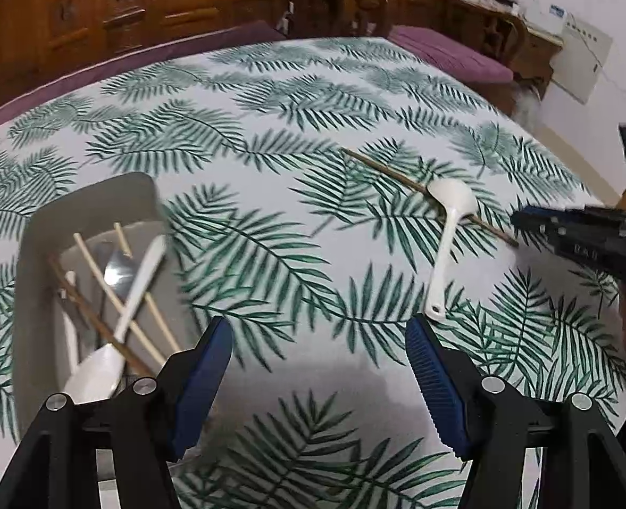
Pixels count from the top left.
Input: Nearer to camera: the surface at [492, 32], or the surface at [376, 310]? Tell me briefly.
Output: The surface at [376, 310] is the nearer one.
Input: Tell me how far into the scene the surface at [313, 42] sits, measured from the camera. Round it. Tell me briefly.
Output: Roughly 59 cm.
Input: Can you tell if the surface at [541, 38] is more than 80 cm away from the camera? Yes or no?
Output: yes
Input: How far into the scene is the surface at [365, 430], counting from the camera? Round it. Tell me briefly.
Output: Estimated at 18 cm.
